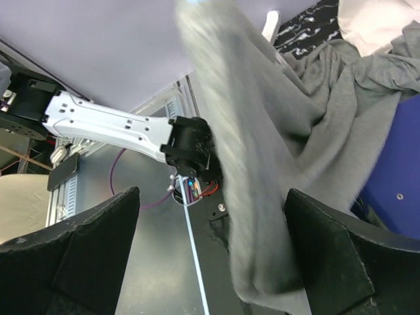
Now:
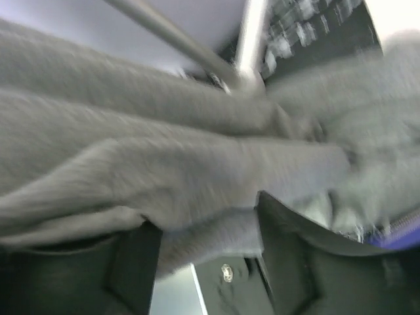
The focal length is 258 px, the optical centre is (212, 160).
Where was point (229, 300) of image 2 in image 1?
[218, 231]
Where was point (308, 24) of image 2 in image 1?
[303, 47]
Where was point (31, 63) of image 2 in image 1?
out of view
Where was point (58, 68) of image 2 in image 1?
out of view
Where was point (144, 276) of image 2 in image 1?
on the gripper
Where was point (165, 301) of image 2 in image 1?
[150, 245]
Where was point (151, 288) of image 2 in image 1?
on the gripper
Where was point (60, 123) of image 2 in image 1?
out of view
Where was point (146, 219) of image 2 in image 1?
on the gripper
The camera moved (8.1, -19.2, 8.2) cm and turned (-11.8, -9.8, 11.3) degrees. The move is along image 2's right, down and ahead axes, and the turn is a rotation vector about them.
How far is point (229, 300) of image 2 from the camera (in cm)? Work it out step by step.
In image 1: (218, 231)
Lens distortion: small
Corrected for the turn = (218, 231) rotated by (11.8, 9.8, -11.3) degrees = (270, 170)
Parallax in y = 170 - 300 = -130 px
Pixels from centre = 170 - 160 = 10 px
Depth = (focal length * move down - pixels from centre * move ahead) / parallax = (258 * (-19.2) - 10 * 8.2) / (-130) = (-4953.6 - 82) / (-130) = -5035.6 / (-130) = 38.7 cm
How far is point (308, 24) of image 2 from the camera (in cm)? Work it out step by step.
In image 1: (303, 47)
Lens distortion: small
Corrected for the turn = (303, 47) rotated by (11.8, 9.8, -11.3) degrees = (337, -61)
Parallax in y = -61 - 24 = -85 px
Pixels from centre = -61 - 160 = -221 px
Depth = (focal length * move down - pixels from centre * move ahead) / parallax = (258 * (-19.2) - (-221) * 8.2) / (-85) = (-4953.6 - (-1812.2)) / (-85) = -3141.4 / (-85) = 37.0 cm
